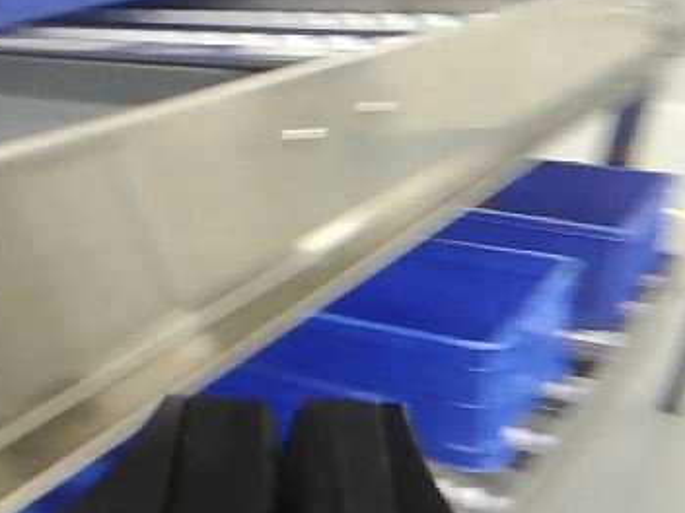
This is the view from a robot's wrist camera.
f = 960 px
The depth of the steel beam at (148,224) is 27cm.
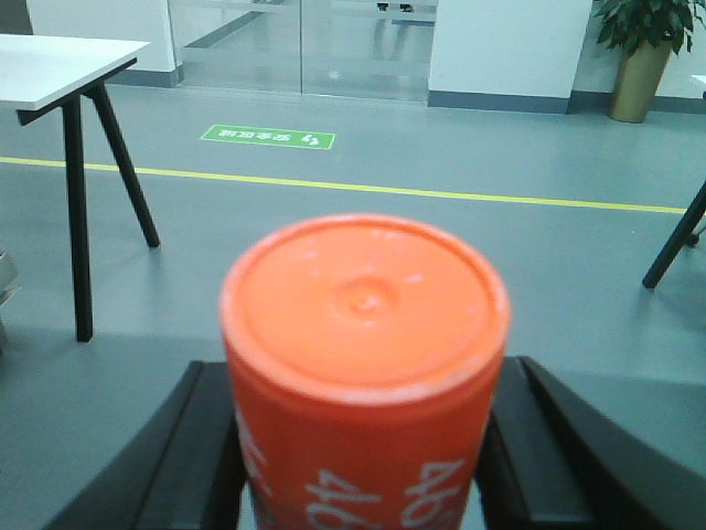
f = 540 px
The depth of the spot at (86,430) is 137cm.
